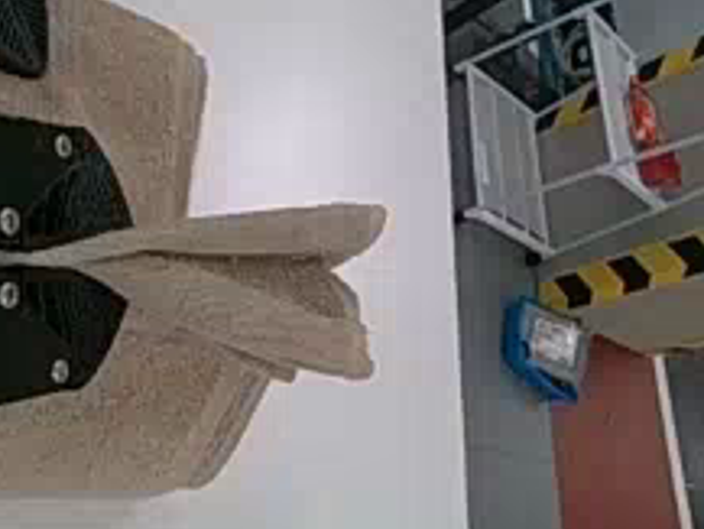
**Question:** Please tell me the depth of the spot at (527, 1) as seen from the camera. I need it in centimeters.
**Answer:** It's roughly 273 centimeters from the lens.

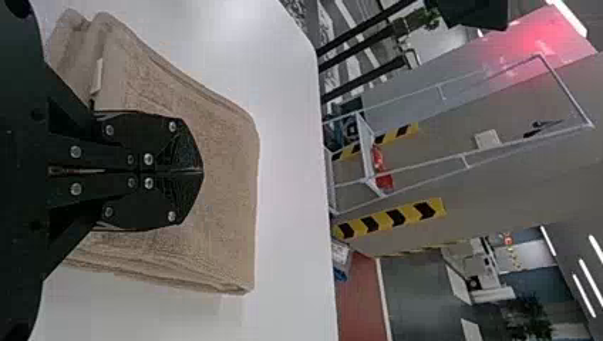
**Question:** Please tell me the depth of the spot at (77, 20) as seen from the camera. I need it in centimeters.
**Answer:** It's roughly 22 centimeters from the lens.

